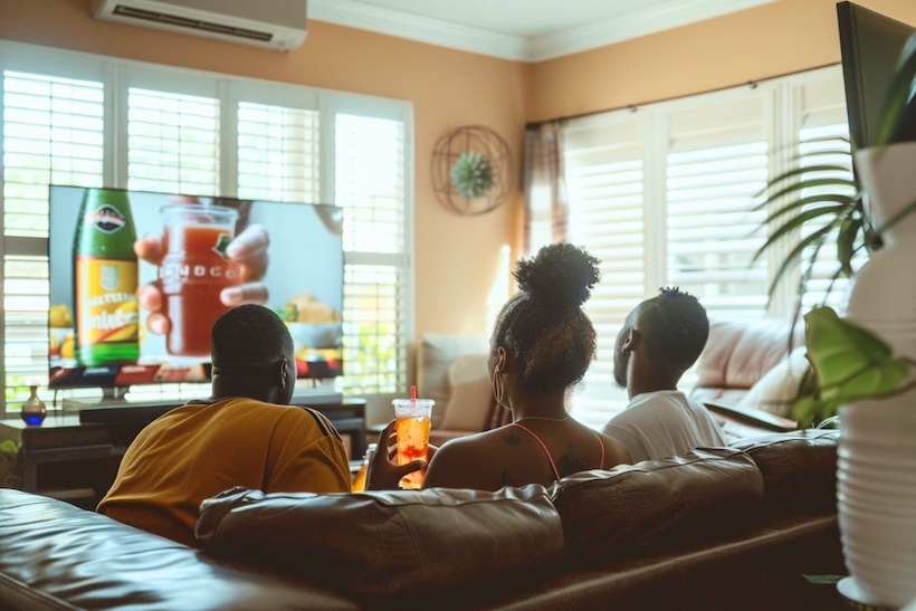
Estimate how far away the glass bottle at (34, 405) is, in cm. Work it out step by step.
Endpoints: (37, 386), (22, 420)
Physical size ≈ 15.6 cm
Size in pixels = √((37 − 22)² + (420 − 386)²) = 37 px
Focal length ≈ 980 px
Distance = focal length × physical size / size in pixels = 980 × 15.6 / 37 = 413.2 cm
